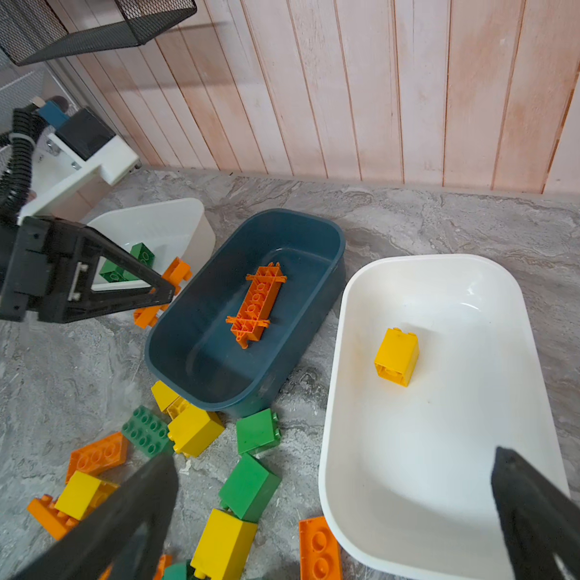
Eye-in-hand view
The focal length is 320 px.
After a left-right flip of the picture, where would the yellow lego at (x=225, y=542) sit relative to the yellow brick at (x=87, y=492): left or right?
Left
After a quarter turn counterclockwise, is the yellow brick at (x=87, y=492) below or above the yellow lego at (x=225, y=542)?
Below
